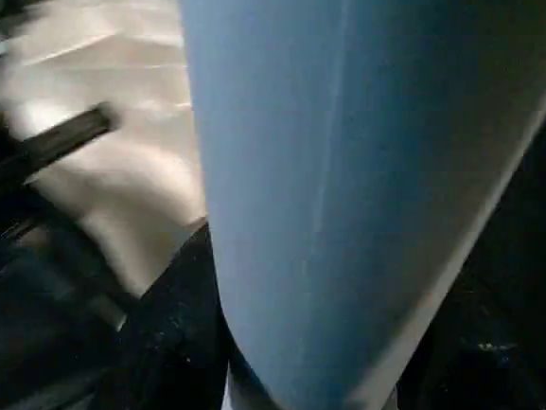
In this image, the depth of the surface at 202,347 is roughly 2.7 in.
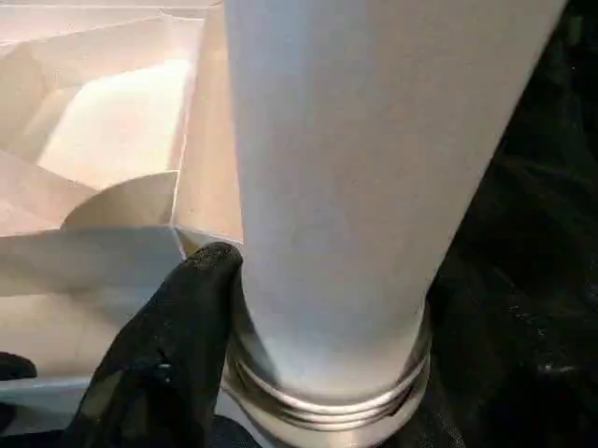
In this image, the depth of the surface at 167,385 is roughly 2.4 in.
